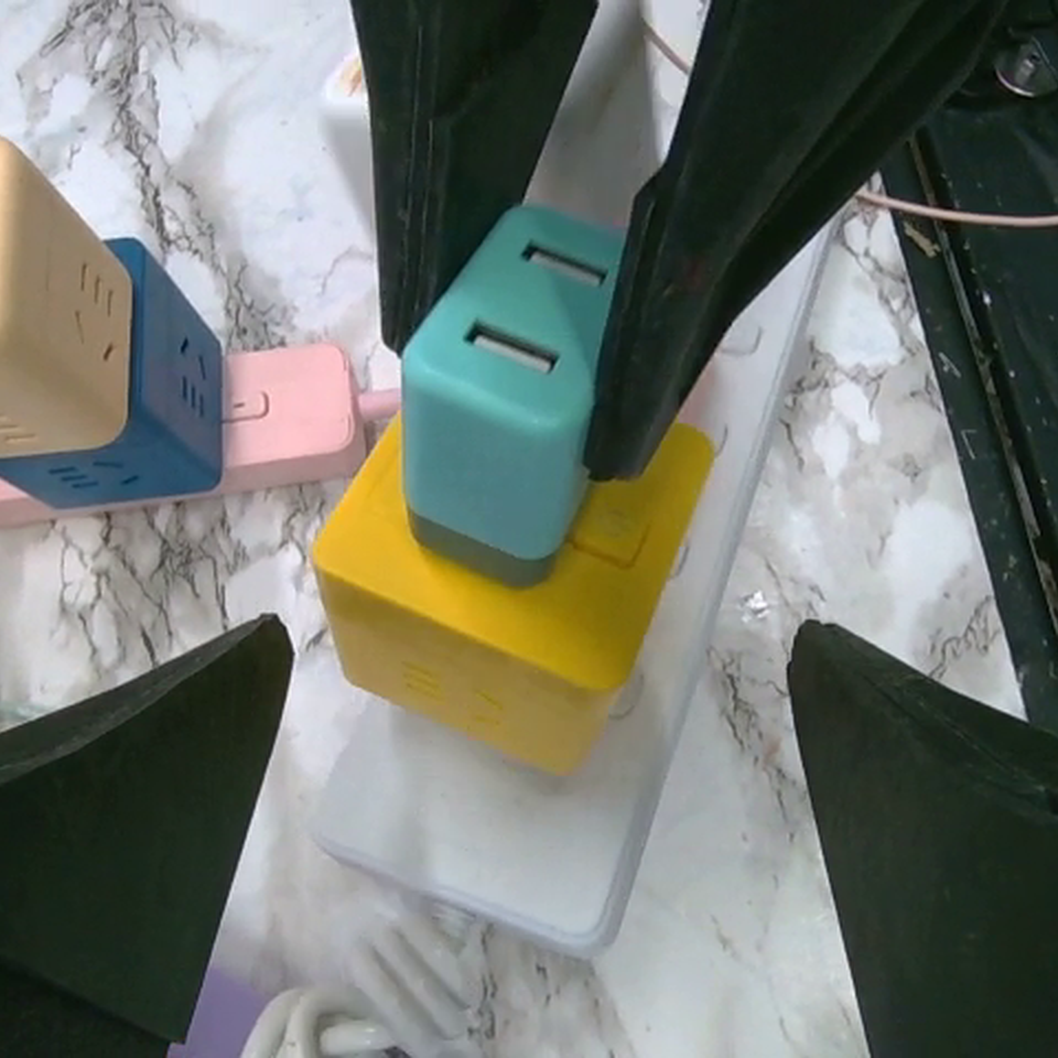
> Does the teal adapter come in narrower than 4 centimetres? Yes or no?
yes
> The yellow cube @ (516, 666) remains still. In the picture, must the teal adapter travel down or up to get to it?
down
